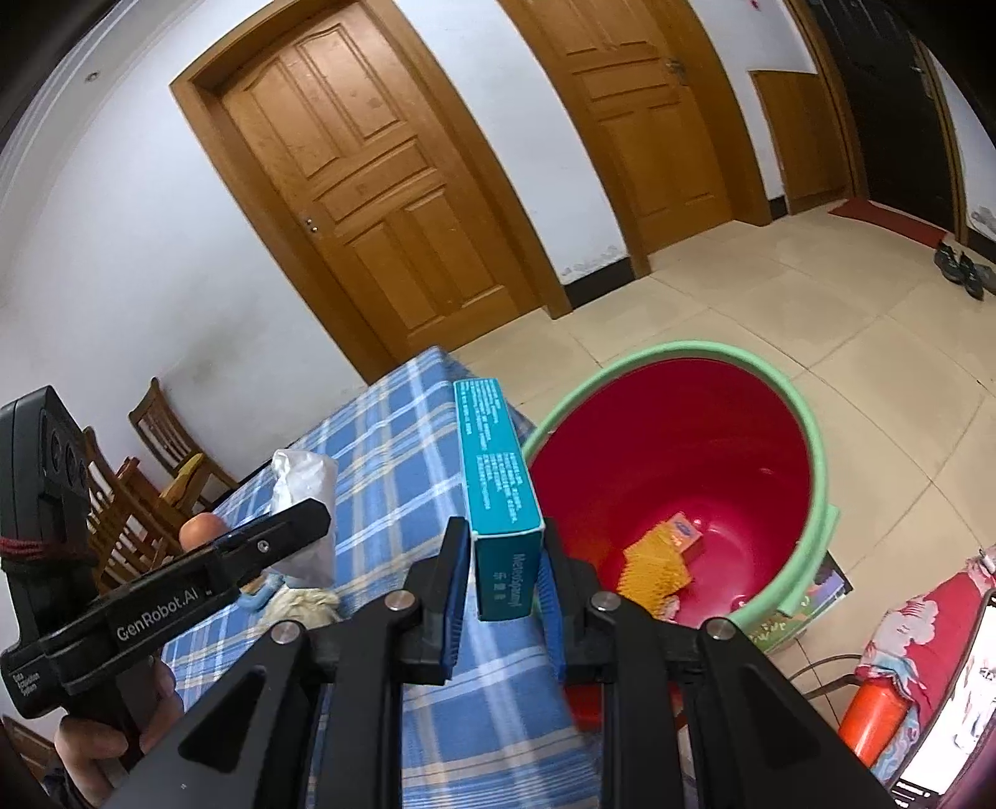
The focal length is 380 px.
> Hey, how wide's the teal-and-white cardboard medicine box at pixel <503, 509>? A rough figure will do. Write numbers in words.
two centimetres
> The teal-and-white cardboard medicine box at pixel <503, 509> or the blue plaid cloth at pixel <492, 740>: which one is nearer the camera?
the teal-and-white cardboard medicine box
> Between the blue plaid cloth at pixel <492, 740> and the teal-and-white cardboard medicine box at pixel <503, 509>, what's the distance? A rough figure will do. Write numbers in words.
thirteen centimetres
